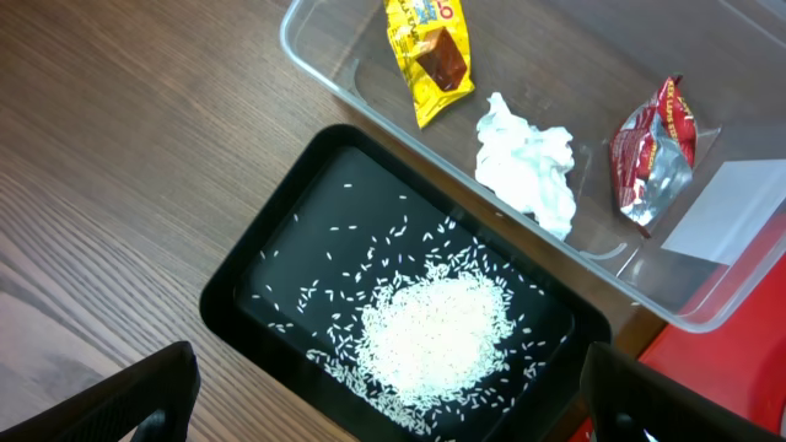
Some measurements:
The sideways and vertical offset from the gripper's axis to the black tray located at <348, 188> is 38 mm to the left and 48 mm down.
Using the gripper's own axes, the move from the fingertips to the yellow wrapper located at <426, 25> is 22 mm to the right, 74 mm up and 233 mm forward.
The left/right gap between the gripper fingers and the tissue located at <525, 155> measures 97 mm to the right.
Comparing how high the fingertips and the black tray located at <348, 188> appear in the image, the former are lower.
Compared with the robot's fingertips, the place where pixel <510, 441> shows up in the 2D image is lower.
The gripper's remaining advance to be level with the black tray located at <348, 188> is 238 mm.
